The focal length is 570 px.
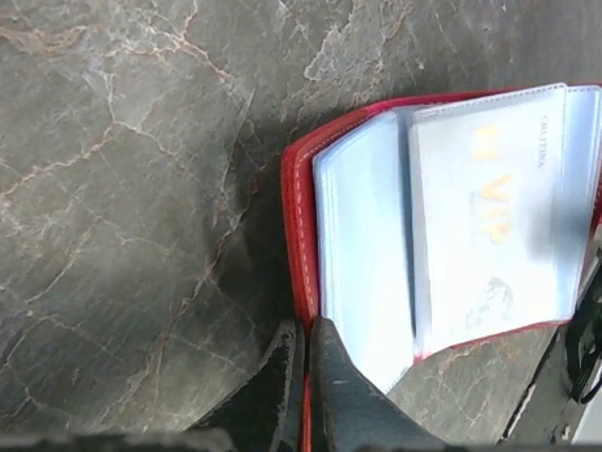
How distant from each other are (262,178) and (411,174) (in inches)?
1.99

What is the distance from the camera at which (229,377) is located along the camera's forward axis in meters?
0.15

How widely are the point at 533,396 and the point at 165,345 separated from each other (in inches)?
11.34

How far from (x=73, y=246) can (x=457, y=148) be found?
0.12 meters

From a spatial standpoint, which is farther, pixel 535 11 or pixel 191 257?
pixel 535 11

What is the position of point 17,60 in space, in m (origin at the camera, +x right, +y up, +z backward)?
(-0.051, 0.030, -0.105)

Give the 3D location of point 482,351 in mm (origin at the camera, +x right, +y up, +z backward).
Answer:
(92, -63, -280)

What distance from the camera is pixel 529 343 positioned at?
329 mm

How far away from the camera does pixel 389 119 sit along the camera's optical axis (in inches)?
6.55

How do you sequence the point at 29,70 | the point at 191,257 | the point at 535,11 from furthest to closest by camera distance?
the point at 535,11 → the point at 191,257 → the point at 29,70

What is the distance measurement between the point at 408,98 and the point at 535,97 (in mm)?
40

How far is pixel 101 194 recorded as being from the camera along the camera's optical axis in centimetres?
12.0

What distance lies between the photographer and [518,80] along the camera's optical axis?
0.27 meters

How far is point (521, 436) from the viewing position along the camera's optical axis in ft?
1.12

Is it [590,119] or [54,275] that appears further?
[590,119]

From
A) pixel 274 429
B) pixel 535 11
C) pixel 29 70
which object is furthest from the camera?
pixel 535 11

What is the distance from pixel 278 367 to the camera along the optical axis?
10.5cm

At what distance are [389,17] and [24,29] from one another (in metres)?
0.12

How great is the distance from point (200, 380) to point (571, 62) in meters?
0.28

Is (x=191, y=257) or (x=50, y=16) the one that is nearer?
(x=50, y=16)

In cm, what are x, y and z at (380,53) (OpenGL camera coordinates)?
(2.6, 5.5, -18.5)

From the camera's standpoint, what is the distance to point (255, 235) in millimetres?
154

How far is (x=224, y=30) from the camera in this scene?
0.14 metres
